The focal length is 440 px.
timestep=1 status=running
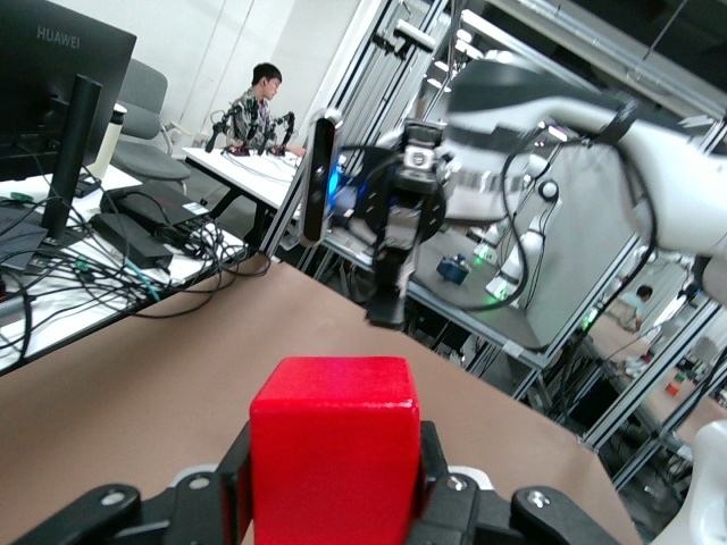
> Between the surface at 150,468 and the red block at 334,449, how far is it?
about 55.2 cm
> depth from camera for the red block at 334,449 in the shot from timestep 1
about 12.9 cm
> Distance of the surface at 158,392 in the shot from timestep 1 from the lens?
about 68.6 cm
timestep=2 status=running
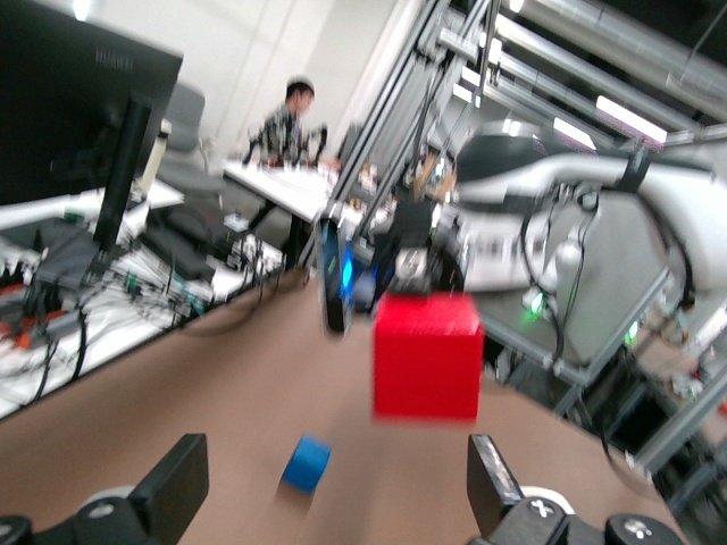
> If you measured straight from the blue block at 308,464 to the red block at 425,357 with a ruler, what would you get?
about 40.9 cm
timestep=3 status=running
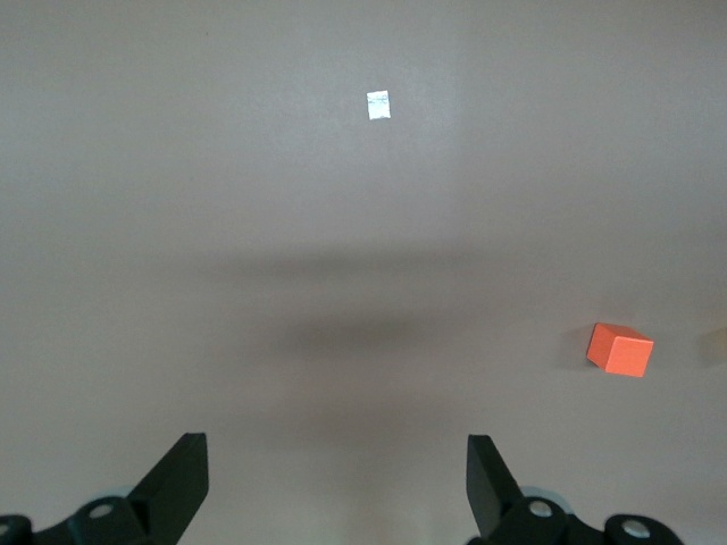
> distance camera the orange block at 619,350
about 52.4 cm
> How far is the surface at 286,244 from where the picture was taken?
about 53.6 cm
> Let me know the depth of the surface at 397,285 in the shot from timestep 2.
about 36.2 cm
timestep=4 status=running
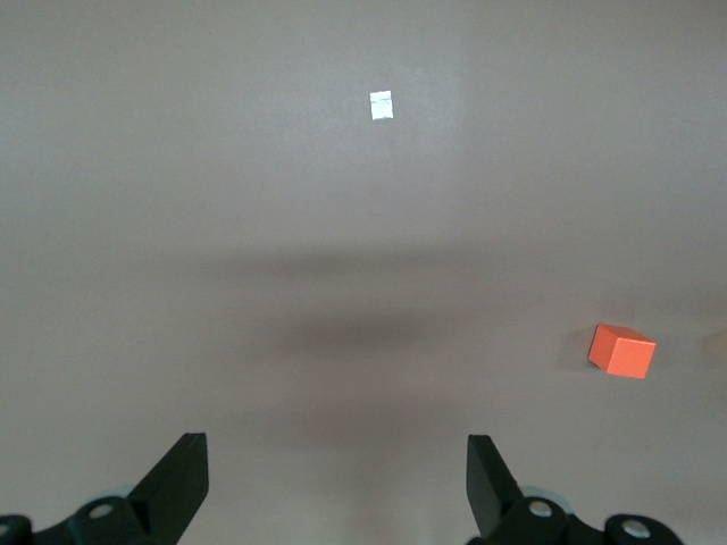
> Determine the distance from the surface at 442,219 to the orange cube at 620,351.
about 26.6 cm
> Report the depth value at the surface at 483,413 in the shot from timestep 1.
about 120.4 cm
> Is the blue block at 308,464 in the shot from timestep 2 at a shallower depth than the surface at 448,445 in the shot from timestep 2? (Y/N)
Y
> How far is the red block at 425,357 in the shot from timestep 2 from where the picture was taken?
about 28.8 cm
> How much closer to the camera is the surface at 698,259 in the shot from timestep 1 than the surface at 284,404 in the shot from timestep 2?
33.6 cm
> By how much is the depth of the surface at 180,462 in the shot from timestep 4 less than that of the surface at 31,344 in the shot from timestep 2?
48.3 cm
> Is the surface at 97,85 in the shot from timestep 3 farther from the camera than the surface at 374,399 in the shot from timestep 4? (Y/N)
N
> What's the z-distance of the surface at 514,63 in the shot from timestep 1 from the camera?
about 41.6 cm
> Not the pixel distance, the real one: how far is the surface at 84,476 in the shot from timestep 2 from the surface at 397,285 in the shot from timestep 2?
about 43.7 cm
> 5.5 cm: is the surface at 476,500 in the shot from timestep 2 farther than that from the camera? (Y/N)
Y
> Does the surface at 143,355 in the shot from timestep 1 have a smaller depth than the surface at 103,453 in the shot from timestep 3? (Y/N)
N
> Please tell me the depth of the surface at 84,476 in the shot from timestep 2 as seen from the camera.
about 50.2 cm
